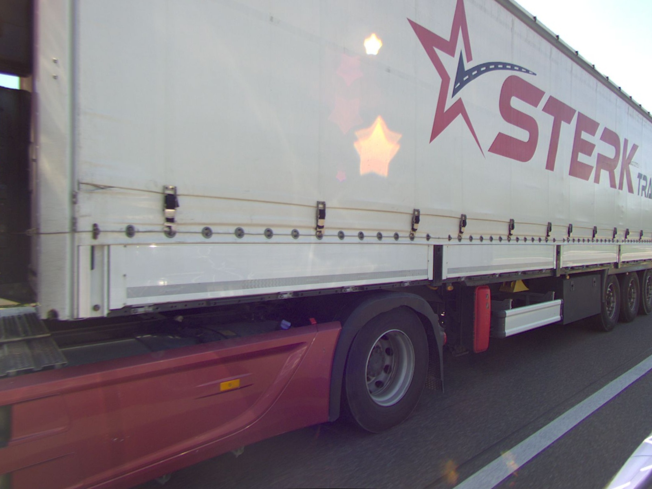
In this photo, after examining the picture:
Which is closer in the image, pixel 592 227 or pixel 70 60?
pixel 70 60

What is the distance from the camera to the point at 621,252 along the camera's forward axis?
6.78 metres

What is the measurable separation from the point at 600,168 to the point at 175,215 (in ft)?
21.1

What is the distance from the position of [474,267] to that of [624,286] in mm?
5104

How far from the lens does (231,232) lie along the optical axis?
2307 mm

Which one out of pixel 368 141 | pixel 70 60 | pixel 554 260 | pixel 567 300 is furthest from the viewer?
pixel 567 300

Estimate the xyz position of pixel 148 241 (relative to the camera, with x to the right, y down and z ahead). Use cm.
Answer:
(-89, -1, 205)

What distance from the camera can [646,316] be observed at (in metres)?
8.07

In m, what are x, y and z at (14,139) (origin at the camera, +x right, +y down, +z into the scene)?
(-1.29, -0.42, 1.70)

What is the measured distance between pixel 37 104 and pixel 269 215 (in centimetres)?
122

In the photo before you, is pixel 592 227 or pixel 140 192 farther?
pixel 592 227

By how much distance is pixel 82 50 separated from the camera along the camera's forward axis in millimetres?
1841

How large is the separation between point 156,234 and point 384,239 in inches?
66.7

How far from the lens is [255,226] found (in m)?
2.41

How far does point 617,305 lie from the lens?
707 centimetres

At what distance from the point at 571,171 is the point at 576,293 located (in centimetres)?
170

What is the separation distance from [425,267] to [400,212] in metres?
0.50

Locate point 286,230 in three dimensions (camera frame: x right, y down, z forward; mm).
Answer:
(-249, -83, 2579)

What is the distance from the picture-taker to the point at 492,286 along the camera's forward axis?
17.5ft

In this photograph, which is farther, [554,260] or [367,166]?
[554,260]

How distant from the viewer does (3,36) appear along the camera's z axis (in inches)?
65.6

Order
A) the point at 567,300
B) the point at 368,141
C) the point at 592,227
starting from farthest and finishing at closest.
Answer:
1. the point at 592,227
2. the point at 567,300
3. the point at 368,141

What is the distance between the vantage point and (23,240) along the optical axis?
1.72 meters
